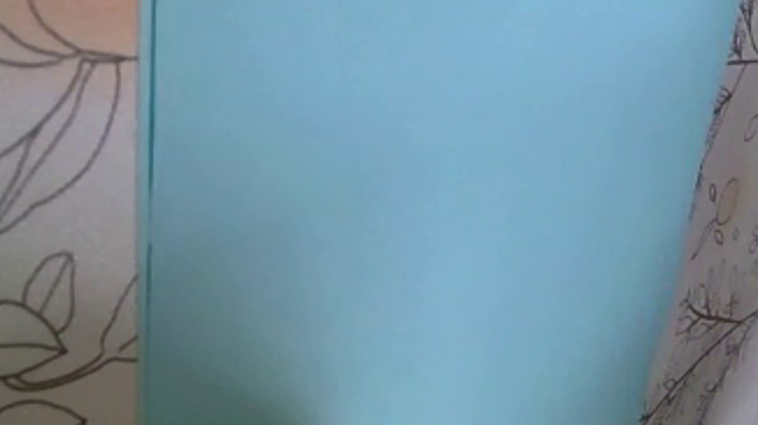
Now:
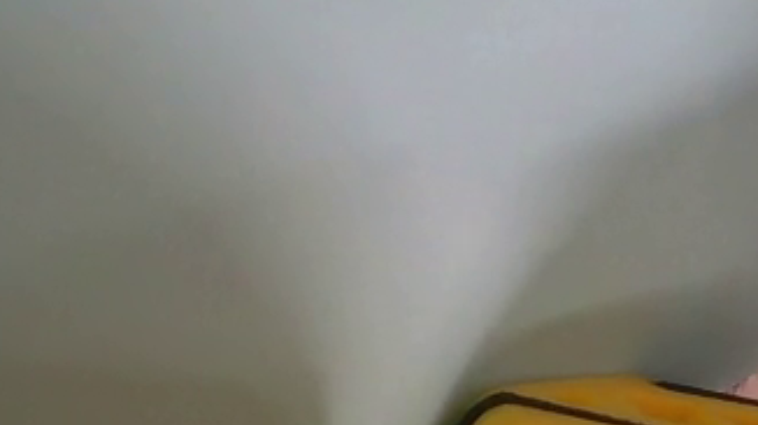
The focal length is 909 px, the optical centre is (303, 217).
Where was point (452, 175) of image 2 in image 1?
[369, 402]
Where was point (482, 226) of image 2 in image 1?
[411, 420]
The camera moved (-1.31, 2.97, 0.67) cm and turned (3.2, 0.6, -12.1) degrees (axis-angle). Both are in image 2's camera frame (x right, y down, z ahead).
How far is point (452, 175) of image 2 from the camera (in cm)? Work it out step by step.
Match in image 1: (369, 402)
Lens distortion: small
With the camera's turn undone = (369, 402) rotated by (-3.2, -0.6, 12.1) degrees = (314, 464)
Shift in y = 464 - 175 = 289 px
Pixels from centre = 464 - 217 = 247 px
Depth = (focal length × move down - pixels from centre × move ahead) / shift = (909 × 2.97 - 247 × 0.67) / 289 = (2699.73 - 165.49) / 289 = 2534.24 / 289 = 8.8 cm
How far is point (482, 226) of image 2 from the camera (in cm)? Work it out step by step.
Match in image 1: (411, 420)
Lens distortion: small
With the camera's turn undone = (411, 420) rotated by (-3.2, -0.6, 12.1) degrees = (352, 491)
Shift in y = 491 - 226 = 265 px
Pixels from centre = 491 - 217 = 274 px
Depth = (focal length × move down - pixels from centre × move ahead) / shift = (909 × 2.97 - 274 × 0.67) / 265 = (2699.73 - 183.58) / 265 = 2516.15 / 265 = 9.5 cm
